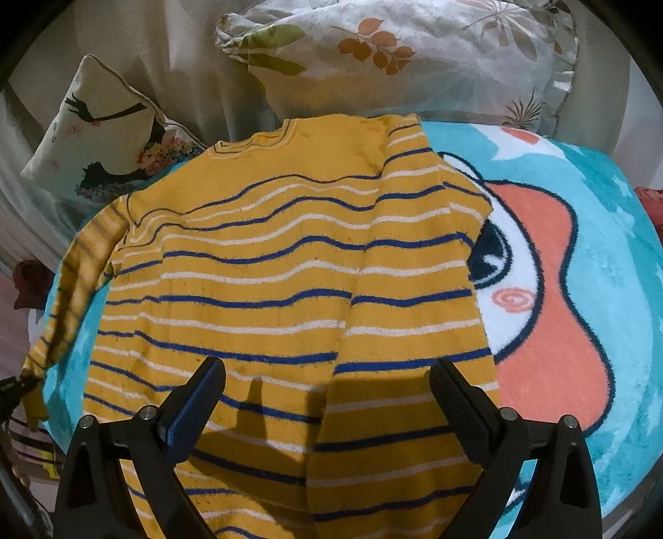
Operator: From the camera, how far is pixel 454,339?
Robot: Roughly 0.130 metres
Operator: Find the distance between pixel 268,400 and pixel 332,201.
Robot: Roughly 0.156 metres
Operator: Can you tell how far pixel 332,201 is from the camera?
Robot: Roughly 0.201 metres
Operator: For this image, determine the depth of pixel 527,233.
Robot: Roughly 0.163 metres
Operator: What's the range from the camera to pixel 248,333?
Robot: Roughly 0.168 metres
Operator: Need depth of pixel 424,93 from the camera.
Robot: Roughly 0.223 metres
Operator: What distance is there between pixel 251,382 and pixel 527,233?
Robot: Roughly 0.242 metres
